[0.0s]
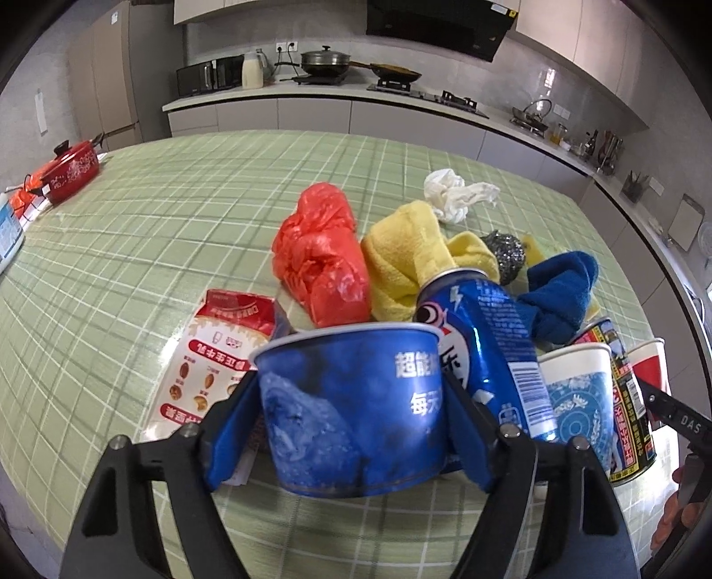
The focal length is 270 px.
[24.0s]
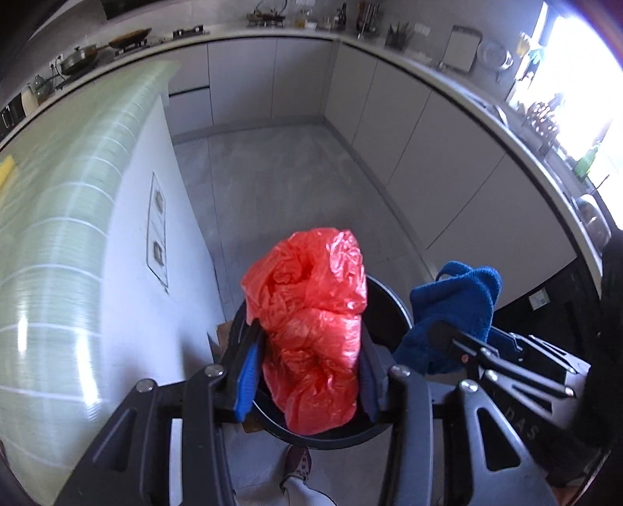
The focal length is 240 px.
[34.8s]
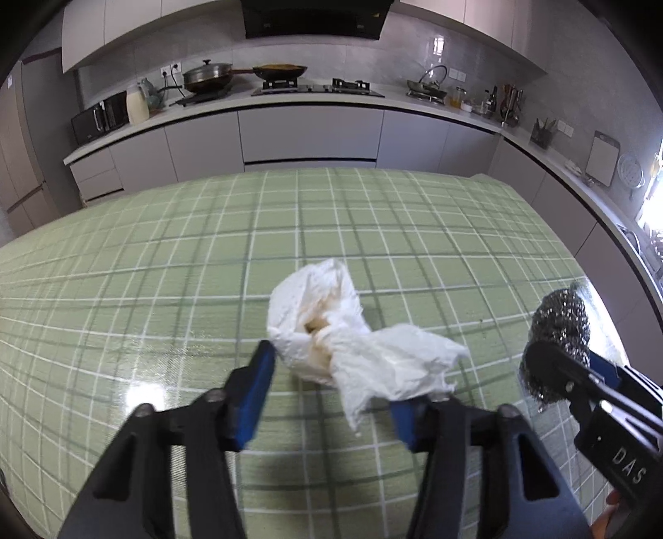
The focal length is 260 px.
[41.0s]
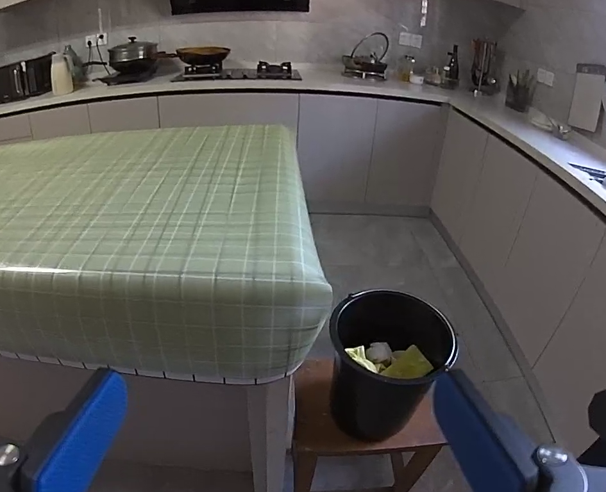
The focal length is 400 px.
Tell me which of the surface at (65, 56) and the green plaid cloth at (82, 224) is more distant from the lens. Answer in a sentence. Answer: It would be the surface at (65, 56).
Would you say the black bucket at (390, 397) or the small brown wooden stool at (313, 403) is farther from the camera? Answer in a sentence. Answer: The small brown wooden stool is the more distant one.
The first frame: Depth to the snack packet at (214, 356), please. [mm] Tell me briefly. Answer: Maybe 128mm.
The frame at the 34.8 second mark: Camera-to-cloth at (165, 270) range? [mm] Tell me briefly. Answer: Approximately 195mm.
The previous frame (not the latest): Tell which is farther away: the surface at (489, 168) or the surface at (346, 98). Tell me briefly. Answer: The surface at (489, 168), I'd say.
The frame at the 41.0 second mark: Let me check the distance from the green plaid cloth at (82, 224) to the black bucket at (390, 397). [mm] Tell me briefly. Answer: Best guess: 583mm.
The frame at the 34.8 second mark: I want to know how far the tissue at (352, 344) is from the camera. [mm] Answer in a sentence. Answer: The tissue at (352, 344) sits about 94mm away.
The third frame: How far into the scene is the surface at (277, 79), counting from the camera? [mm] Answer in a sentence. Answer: The camera is 1125mm from the surface at (277, 79).
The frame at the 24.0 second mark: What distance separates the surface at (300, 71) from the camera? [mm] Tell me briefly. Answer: Depth: 1219mm.
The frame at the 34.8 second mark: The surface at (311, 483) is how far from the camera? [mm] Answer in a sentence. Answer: It's 104mm away.
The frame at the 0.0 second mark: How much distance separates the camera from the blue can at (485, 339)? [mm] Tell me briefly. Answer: Around 113mm.
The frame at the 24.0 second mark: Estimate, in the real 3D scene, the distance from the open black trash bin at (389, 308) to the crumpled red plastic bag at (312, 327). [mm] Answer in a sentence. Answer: My estimate is 252mm.
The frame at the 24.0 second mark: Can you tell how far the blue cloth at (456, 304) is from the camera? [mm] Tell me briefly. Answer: 124mm, roughly.
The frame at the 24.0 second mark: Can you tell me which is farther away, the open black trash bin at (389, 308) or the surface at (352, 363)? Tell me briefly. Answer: The open black trash bin at (389, 308), by depth.
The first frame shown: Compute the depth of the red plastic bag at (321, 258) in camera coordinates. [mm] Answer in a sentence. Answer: The red plastic bag at (321, 258) sits about 146mm away.
